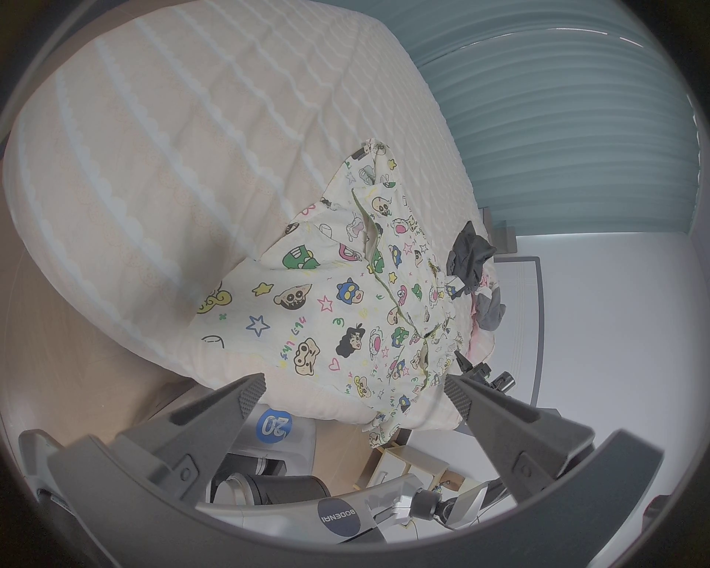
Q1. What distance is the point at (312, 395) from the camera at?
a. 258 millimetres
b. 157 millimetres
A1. a

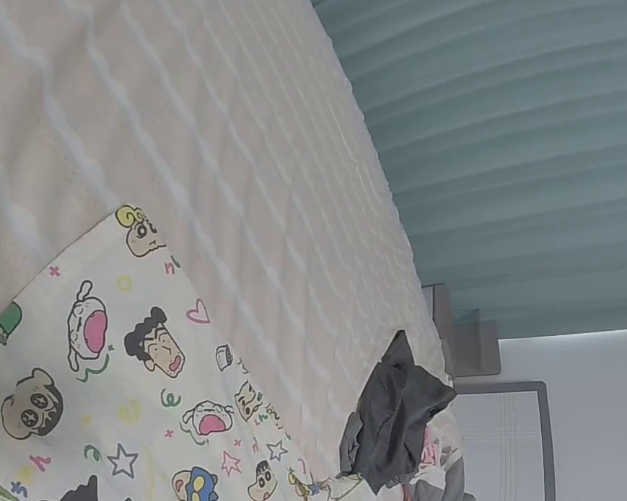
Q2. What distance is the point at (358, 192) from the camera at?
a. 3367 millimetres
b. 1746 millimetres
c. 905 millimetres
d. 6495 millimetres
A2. c

